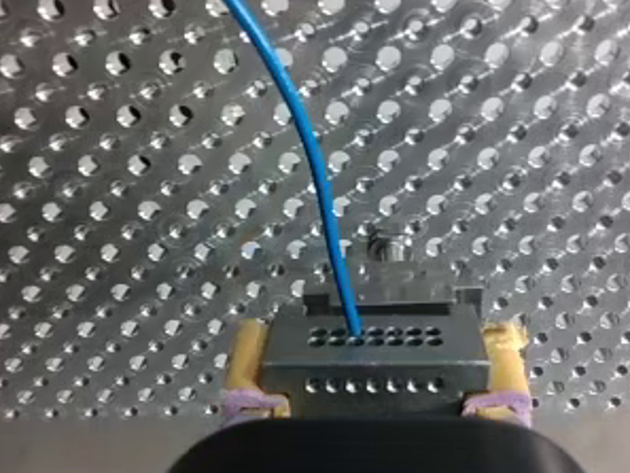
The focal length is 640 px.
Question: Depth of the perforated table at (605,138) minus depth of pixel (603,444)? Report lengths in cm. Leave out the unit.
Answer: -7.4

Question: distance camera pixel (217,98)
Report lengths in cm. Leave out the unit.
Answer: 24.9

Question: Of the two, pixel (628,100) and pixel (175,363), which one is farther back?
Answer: pixel (175,363)

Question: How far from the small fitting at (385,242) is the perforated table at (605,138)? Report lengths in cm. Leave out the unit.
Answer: 9.6

